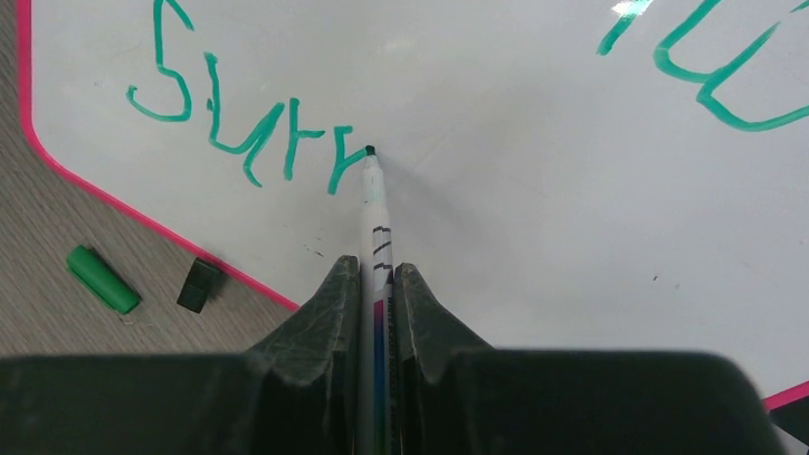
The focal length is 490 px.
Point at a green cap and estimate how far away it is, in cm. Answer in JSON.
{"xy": [89, 269], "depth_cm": 24.7}
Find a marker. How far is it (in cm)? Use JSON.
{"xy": [376, 438], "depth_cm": 9.5}
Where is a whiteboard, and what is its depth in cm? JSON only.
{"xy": [602, 97], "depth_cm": 14.9}
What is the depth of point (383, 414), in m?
0.098
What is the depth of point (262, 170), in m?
0.200
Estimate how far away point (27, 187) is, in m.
0.254
